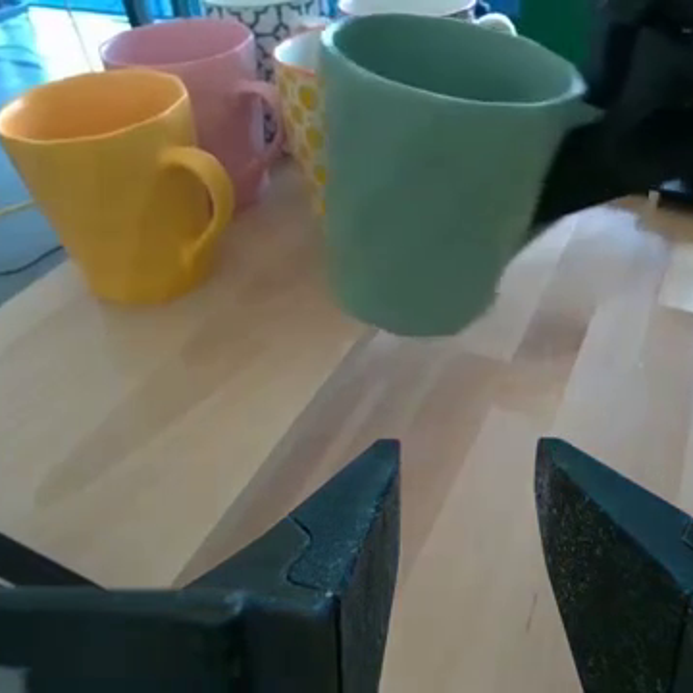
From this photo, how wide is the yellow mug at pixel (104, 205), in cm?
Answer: Looks like 8.0 cm.
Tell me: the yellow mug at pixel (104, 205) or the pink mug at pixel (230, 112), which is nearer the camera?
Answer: The yellow mug, I think.
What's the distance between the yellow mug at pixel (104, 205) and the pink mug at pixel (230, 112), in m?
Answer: 0.105 m or so.
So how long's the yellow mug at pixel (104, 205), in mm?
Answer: Somewhere around 124 mm.
